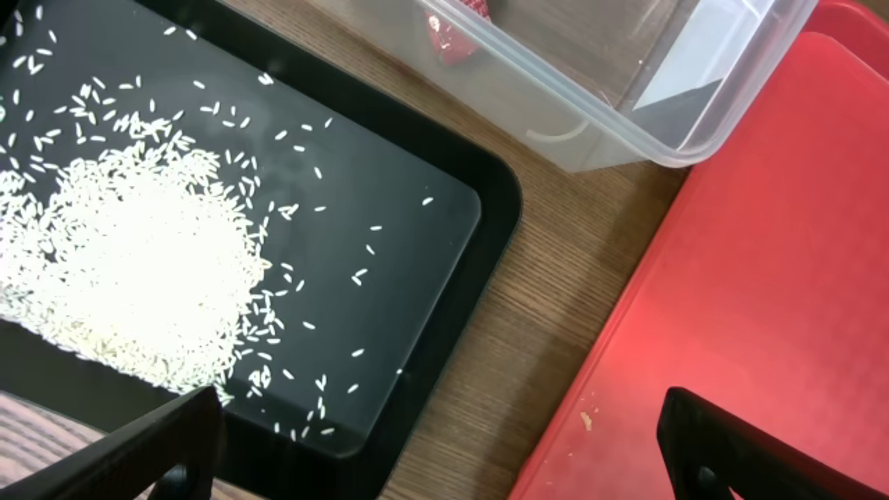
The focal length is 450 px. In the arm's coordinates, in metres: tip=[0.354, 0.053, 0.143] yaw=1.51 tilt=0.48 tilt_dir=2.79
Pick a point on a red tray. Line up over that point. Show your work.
Red tray: pixel (748, 321)
Where the gripper would land: (402, 314)
Gap right in the picture ≈ 0.215 m
Gap up in the picture ≈ -0.007 m
Picture right, in the arm's axes = (cos(yaw), sin(yaw)) = (cos(1.51), sin(1.51)) = (0.061, 0.998)
Picture up, in the arm's axes = (-sin(yaw), cos(yaw)) = (-0.998, 0.061)
Move = gap right * picture right + gap up * picture up = 0.215 * (0.061, 0.998) + (-0.007) * (-0.998, 0.061) = (0.020, 0.214) m
New position = tip + move = (0.354, 0.053) + (0.020, 0.214) = (0.374, 0.267) m
Length of the move = sqrt(0.020^2 + 0.214^2) = 0.215 m
Lined up to begin with (within 0.02 m)? 0.215 >= 0.02, so no
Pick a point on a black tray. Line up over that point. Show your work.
Black tray: pixel (338, 467)
Where the gripper would land: (402, 314)
Gap right in the picture ≈ -0.032 m
Gap up in the picture ≈ -0.080 m
Picture right, in the arm's axes = (cos(yaw), sin(yaw)) = (cos(1.51), sin(1.51)) = (0.061, 0.998)
Picture up, in the arm's axes = (-sin(yaw), cos(yaw)) = (-0.998, 0.061)
Move = gap right * picture right + gap up * picture up = -0.032 * (0.061, 0.998) + (-0.080) * (-0.998, 0.061) = (0.078, -0.037) m
New position = tip + move = (0.354, 0.053) + (0.078, -0.037) = (0.432, 0.016) m
Length of the move = sqrt(0.078^2 + (-0.037)^2) = 0.086 m
Lined up to begin with (within 0.02 m)? 0.086 >= 0.02, so no
